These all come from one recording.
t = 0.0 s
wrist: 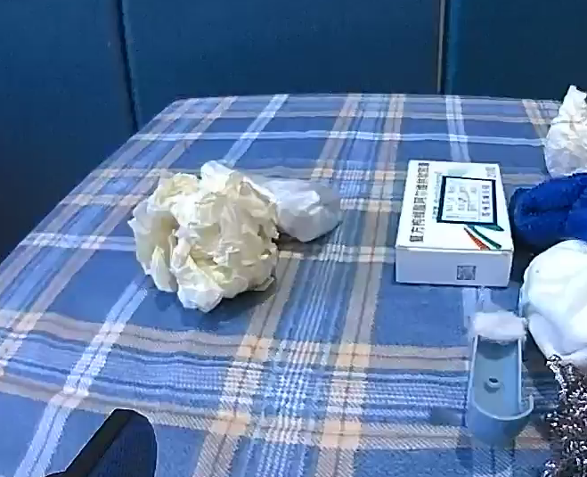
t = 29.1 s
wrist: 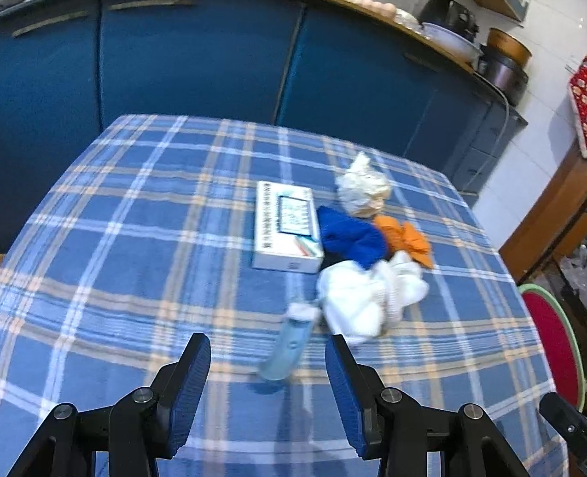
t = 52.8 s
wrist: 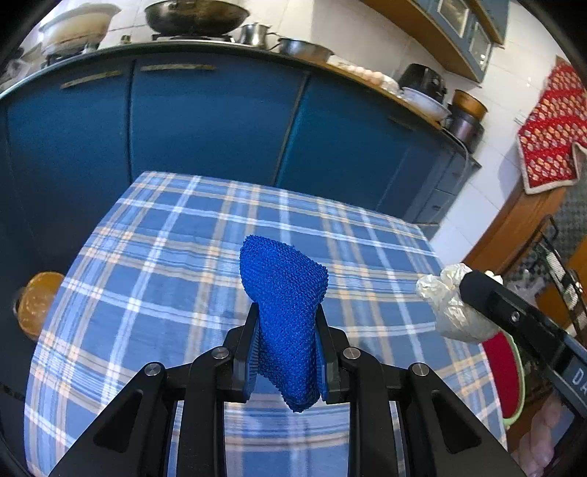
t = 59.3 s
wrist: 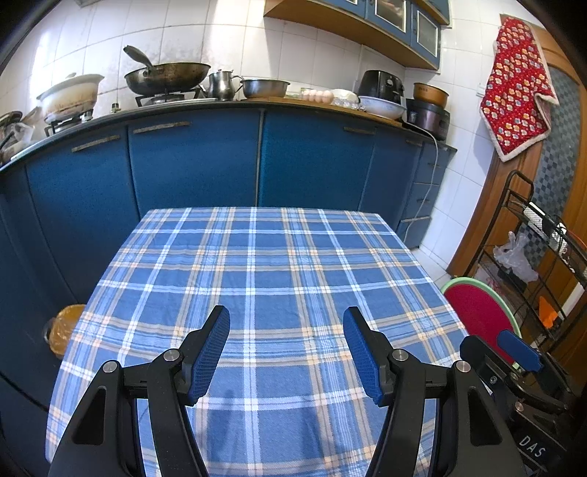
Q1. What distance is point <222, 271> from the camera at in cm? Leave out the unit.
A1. 33.2

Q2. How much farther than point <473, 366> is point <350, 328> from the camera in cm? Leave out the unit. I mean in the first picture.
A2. 3.6

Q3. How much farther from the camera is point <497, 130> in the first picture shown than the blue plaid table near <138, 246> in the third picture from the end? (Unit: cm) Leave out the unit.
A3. 19.1

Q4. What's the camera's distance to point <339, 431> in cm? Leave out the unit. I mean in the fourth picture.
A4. 16.0

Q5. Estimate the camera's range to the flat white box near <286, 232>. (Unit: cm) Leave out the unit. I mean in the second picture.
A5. 22.0

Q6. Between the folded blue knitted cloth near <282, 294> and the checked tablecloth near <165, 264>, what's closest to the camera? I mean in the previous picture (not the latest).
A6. folded blue knitted cloth

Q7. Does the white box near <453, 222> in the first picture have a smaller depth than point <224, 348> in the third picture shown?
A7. No.

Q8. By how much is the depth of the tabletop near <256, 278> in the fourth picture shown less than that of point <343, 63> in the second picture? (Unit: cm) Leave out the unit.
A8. 24.2

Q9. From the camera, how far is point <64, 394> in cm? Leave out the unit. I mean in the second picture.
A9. 10.6

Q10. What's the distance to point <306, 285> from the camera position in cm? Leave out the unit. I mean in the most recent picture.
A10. 32.1

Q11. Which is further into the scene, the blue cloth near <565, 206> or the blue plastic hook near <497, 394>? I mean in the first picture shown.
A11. blue cloth

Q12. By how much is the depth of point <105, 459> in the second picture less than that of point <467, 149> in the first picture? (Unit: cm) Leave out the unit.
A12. 27.1

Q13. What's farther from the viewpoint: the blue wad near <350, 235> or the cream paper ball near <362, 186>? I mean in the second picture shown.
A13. cream paper ball

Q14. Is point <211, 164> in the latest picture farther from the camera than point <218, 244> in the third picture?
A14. Yes.

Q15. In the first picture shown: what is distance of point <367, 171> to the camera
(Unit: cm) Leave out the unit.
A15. 33.9

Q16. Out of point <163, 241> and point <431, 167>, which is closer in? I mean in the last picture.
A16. point <163, 241>

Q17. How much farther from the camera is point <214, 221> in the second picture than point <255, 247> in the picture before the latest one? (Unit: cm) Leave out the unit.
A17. 10.7

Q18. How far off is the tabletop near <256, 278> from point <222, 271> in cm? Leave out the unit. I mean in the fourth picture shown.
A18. 5.4

